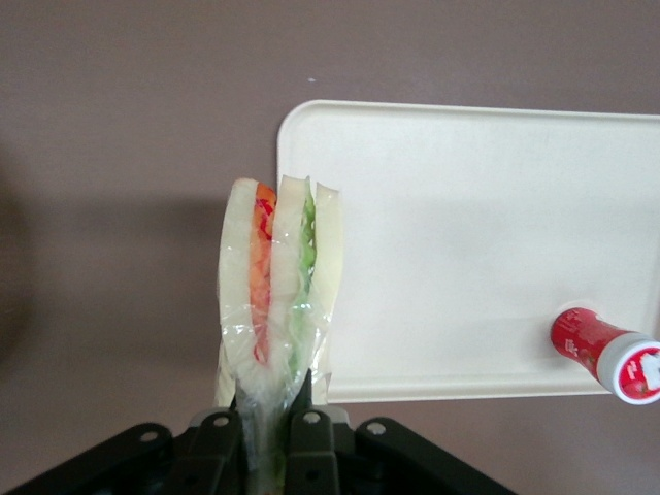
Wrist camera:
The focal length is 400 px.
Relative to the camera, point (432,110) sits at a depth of 339 mm.
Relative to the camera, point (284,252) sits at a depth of 154 mm.
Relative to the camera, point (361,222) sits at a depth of 353 mm.
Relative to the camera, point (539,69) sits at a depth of 340 mm.
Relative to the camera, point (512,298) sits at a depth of 382 mm.
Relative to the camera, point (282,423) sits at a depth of 125 mm.
